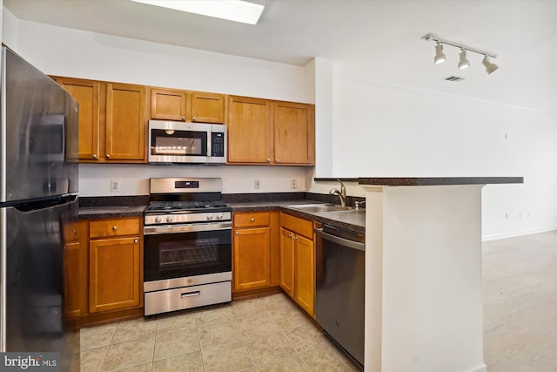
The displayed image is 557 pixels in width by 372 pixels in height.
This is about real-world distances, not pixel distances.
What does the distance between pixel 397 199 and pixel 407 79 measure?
10.8 ft

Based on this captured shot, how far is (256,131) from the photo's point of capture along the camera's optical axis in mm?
2895

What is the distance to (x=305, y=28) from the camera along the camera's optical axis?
2.51m

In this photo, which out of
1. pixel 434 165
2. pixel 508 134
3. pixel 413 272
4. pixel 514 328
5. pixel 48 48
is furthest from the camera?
pixel 508 134

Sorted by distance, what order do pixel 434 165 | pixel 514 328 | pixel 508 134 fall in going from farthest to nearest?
pixel 508 134
pixel 434 165
pixel 514 328

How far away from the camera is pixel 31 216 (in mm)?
933

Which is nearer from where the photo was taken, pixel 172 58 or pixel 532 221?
pixel 172 58

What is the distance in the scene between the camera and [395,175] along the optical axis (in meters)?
4.00

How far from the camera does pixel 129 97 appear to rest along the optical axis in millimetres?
2445

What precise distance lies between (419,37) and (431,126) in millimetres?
2010

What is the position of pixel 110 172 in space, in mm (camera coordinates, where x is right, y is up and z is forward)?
(-1711, 142, 2645)

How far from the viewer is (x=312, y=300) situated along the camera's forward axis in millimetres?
2053

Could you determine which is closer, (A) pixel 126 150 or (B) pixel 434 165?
(A) pixel 126 150

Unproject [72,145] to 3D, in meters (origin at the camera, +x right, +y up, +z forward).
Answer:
(-1.08, 0.21, 1.35)

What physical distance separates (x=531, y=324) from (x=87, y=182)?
4161mm

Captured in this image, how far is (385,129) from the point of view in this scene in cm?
392

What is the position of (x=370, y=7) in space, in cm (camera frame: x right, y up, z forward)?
(78, 152, 220)

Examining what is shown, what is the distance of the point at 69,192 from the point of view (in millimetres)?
1320

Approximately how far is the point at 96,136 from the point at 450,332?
3051 millimetres

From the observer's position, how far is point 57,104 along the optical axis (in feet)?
3.69

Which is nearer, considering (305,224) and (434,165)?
(305,224)

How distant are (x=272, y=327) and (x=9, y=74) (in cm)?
214

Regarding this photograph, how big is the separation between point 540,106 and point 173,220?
706 centimetres
